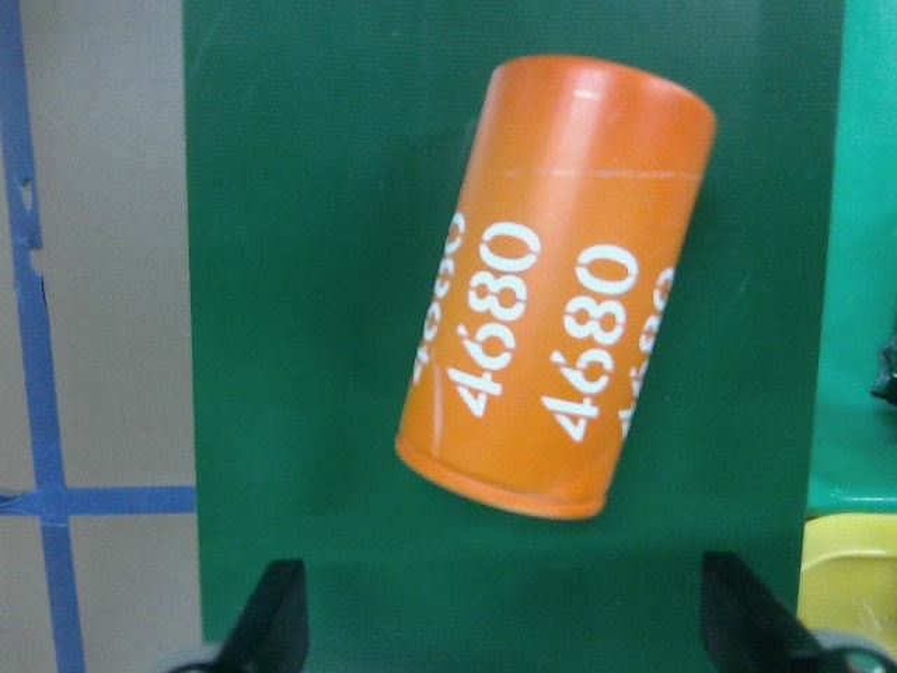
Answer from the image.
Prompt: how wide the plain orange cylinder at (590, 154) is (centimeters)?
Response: 4.5

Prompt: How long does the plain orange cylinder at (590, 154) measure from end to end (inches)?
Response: 3.3

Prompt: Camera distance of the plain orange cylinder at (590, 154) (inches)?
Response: 4.6

